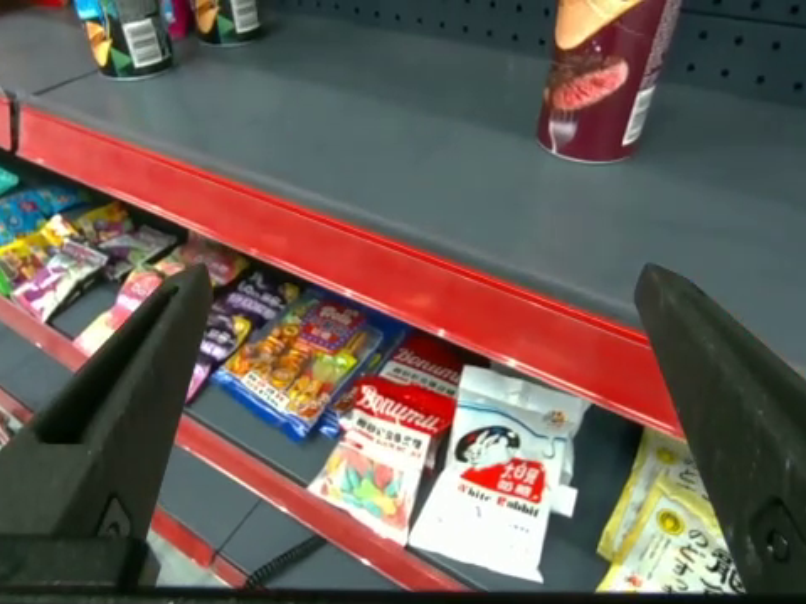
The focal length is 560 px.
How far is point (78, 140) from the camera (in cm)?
40.1
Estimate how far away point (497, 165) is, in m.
0.35
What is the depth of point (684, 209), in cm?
31.1
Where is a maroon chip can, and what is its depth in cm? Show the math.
Location: (613, 32)
Opposite edges: (550, 67), (655, 85)
Size in the image = √((655 − 550)² + (85 − 67)²) = 107 px
True size ≈ 5.9 cm
Depth = focal length × true size / size in the image = 560 × 5.9 / 107 = 30.9 cm
